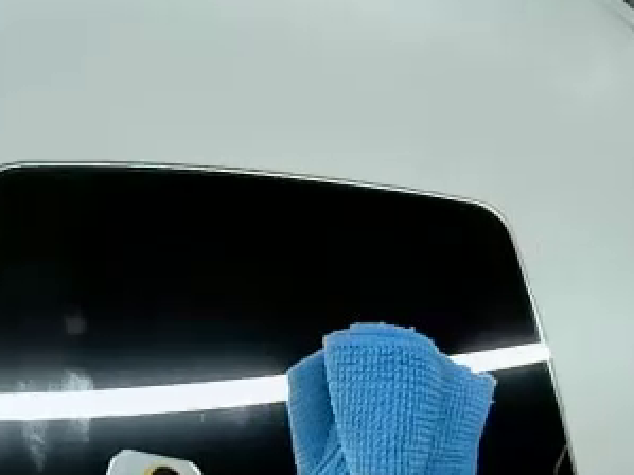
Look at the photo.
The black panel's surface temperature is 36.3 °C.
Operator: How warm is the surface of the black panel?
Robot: The black panel's surface is at 36.3 °C.
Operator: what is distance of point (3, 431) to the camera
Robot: 3.9 inches
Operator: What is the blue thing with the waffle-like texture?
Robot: It looks like a cleaning cloth.
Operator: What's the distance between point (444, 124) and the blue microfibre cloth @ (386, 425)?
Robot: 7.3 inches
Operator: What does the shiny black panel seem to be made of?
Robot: It seems to be made of dark glass or a similarly glossy material.
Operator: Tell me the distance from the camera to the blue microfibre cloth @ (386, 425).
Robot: 4.3 inches
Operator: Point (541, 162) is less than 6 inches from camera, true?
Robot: No
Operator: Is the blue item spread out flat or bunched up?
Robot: Folded and bunched up
